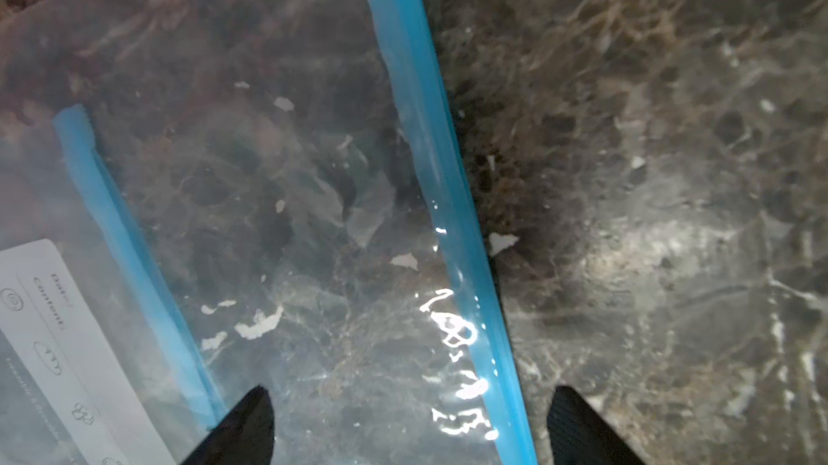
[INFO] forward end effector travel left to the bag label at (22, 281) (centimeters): 5.6
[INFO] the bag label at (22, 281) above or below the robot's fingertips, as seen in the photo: above
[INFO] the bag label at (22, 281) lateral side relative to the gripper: left
